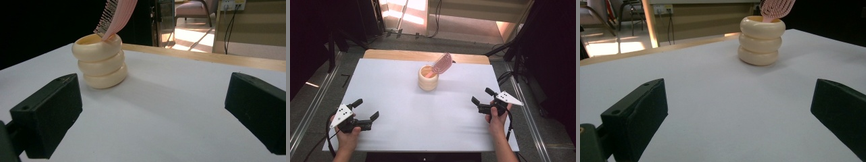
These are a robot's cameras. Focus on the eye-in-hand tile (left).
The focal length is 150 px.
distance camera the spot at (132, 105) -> 263 millimetres.
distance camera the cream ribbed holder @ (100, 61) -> 286 millimetres.
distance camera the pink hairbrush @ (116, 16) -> 228 millimetres.
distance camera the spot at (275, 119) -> 64 millimetres.
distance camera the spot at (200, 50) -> 2139 millimetres.
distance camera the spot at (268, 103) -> 66 millimetres.
